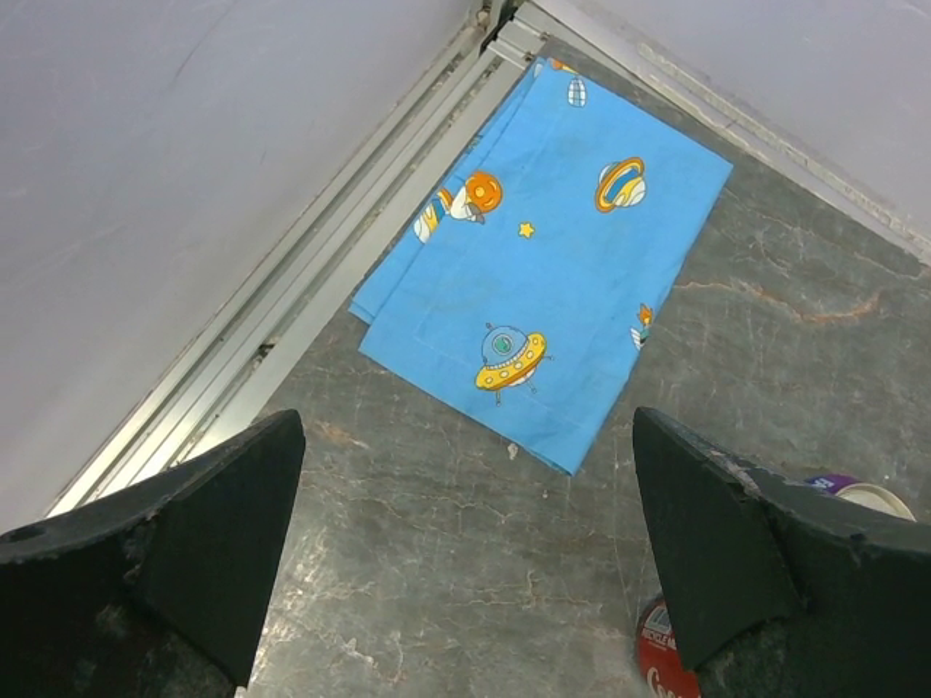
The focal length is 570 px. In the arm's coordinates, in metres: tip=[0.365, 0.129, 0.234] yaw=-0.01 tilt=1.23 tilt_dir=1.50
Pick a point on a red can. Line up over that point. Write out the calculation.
Red can: pixel (662, 647)
Where the gripper would land: (415, 498)
Error right in the image ≈ 0.141 m
Error up in the image ≈ -0.086 m
Image right, in the arm's axes = (cos(yaw), sin(yaw)) = (cos(-0.01), sin(-0.01)) = (1.000, -0.010)
Image up, in the arm's axes = (-sin(yaw), cos(yaw)) = (0.010, 1.000)
Move = error right × image right + error up × image up = 0.141 × (1.000, -0.010) + (-0.086) × (0.010, 1.000) = (0.140, -0.087) m
New position = tip + move = (0.365, 0.129) + (0.140, -0.087) = (0.505, 0.042) m
Distance to move = √(0.140² + (-0.087)²) = 0.165 m
Lined up before moving (within 0.02 m)? 0.165 ≥ 0.02, so no
